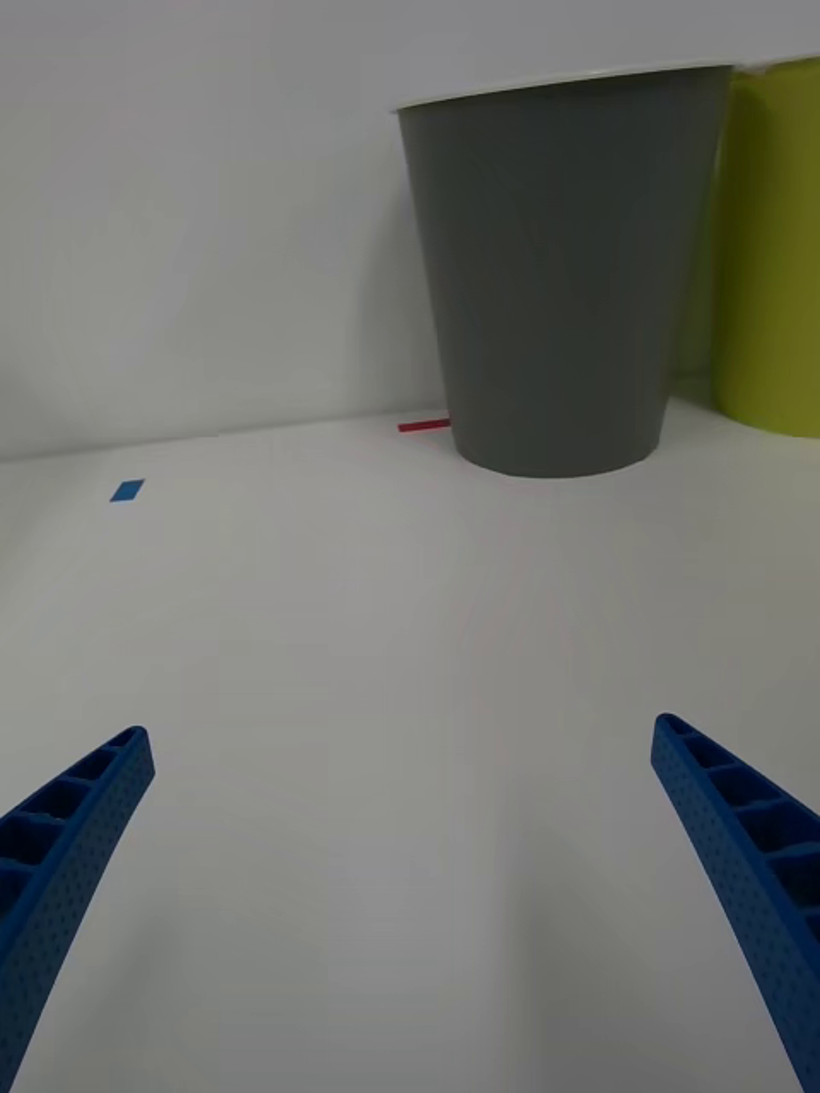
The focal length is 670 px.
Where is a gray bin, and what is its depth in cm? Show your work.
Pixel: (559, 260)
Endpoints: (563, 84), (619, 466)
Apparent size = sqrt((619 - 563)^2 + (466 - 84)^2) = 386 px
True size ≈ 22.8 cm
Distance = focal length * true size / apparent size = 670 * 22.8 / 386 = 39.6 cm
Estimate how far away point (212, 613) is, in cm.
36.0
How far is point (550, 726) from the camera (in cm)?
26.3
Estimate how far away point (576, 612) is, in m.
0.33
